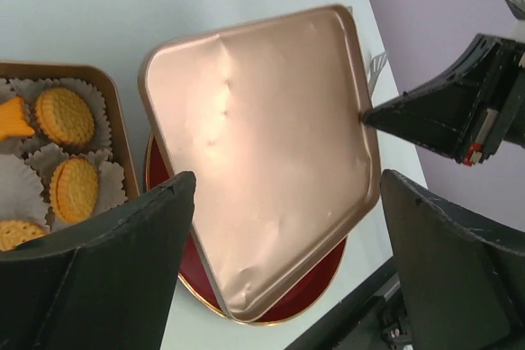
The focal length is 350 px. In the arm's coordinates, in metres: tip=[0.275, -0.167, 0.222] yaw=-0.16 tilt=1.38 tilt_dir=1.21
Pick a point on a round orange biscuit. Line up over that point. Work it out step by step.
Round orange biscuit: pixel (65, 118)
Going straight down, the gripper lands at: (103, 233)
Gap right in the picture ~ -0.055 m
Gap up in the picture ~ 0.074 m
Picture right, in the arm's axes = (cos(yaw), sin(yaw)) = (cos(-0.16), sin(-0.16)) = (0.987, -0.159)
Picture up, in the arm's axes = (-sin(yaw), cos(yaw)) = (0.159, 0.987)
Move = gap right * picture right + gap up * picture up = -0.055 * (0.987, -0.159) + 0.074 * (0.159, 0.987) = (-0.043, 0.082) m
Target = tip + move = (0.275, -0.167) + (-0.043, 0.082) = (0.232, -0.085) m
Distance to move = sqrt((-0.043)**2 + 0.082**2) = 0.093 m
Lined up to begin with (within 0.02 m)? 0.093 >= 0.02, so no
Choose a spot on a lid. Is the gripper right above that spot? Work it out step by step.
Lid: pixel (255, 106)
Going straight down, the gripper lands at: (103, 233)
Gap right in the picture ~ 0.037 m
Gap up in the picture ~ 0.075 m
Picture right, in the arm's axes = (cos(yaw), sin(yaw)) = (cos(-0.16), sin(-0.16)) = (0.987, -0.159)
Picture up, in the arm's axes = (-sin(yaw), cos(yaw)) = (0.159, 0.987)
Move = gap right * picture right + gap up * picture up = 0.037 * (0.987, -0.159) + 0.075 * (0.159, 0.987) = (0.048, 0.068) m
Target = tip + move = (0.275, -0.167) + (0.048, 0.068) = (0.323, -0.099) m
Distance to move = sqrt(0.048**2 + 0.068**2) = 0.083 m
Lined up (within 0.02 m)? 0.083 >= 0.02, so no
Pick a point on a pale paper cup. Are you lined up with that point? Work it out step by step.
Pale paper cup: pixel (21, 185)
Going straight down, the gripper lands at: (103, 233)
Gap right in the picture ~ -0.067 m
Gap up in the picture ~ 0.024 m
Picture right, in the arm's axes = (cos(yaw), sin(yaw)) = (cos(-0.16), sin(-0.16)) = (0.987, -0.159)
Picture up, in the arm's axes = (-sin(yaw), cos(yaw)) = (0.159, 0.987)
Move = gap right * picture right + gap up * picture up = -0.067 * (0.987, -0.159) + 0.024 * (0.159, 0.987) = (-0.062, 0.034) m
Target = tip + move = (0.275, -0.167) + (-0.062, 0.034) = (0.213, -0.133) m
Distance to move = sqrt((-0.062)**2 + 0.034**2) = 0.071 m
Lined up (within 0.02 m)? 0.071 >= 0.02, so no
